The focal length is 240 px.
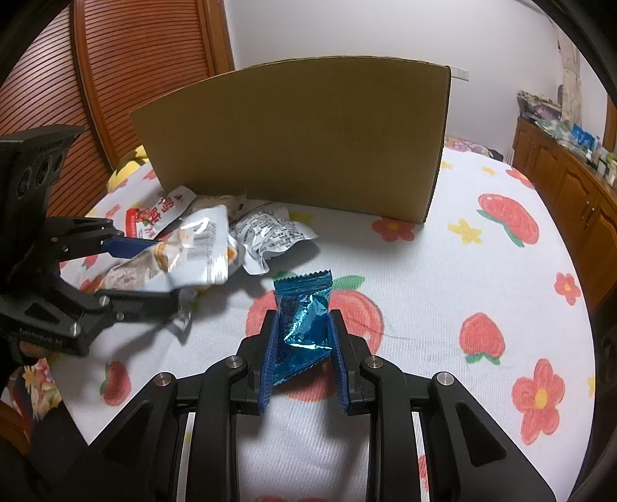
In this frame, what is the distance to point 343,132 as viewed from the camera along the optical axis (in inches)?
5.50

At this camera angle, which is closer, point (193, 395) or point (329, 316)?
point (193, 395)

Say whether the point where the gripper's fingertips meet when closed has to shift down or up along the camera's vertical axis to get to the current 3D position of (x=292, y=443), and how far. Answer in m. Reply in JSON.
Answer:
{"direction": "down", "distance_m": 0.052}

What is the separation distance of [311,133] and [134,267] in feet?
0.507

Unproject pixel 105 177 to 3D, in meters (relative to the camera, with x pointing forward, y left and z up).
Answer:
(0.633, 0.750, 0.295)

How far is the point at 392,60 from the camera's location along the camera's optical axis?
9.1 centimetres

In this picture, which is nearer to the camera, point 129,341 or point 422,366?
point 422,366

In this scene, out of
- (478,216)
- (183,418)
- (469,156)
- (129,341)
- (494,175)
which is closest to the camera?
(183,418)

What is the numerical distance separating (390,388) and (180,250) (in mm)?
139

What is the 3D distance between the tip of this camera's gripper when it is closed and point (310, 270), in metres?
0.038

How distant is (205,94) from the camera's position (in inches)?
5.65

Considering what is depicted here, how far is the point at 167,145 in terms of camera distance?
20.1 cm

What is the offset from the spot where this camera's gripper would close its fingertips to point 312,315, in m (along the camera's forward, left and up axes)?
(-0.016, -0.004, 0.007)

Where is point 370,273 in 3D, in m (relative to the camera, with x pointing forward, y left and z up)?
(0.148, -0.044, -0.012)

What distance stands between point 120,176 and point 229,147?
22.49 inches

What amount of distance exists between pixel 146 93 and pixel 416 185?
3.505 ft

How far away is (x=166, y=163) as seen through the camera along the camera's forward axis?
224 mm

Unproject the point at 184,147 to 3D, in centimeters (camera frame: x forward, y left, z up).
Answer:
(19.6, 11.7, 10.6)

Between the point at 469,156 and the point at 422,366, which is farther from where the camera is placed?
the point at 469,156

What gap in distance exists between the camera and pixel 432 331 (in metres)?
0.115

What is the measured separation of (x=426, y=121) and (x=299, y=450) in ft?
0.619

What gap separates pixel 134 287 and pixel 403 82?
20.8 cm

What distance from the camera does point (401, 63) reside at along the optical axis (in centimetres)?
9.0

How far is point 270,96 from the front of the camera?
0.134 m

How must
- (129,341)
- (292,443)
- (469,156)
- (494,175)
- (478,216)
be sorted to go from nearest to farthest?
(292,443) < (129,341) < (478,216) < (494,175) < (469,156)

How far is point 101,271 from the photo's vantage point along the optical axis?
0.604 ft

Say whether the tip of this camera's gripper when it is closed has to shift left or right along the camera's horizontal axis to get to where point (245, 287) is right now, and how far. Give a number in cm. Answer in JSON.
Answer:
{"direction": "left", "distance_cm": 3.8}
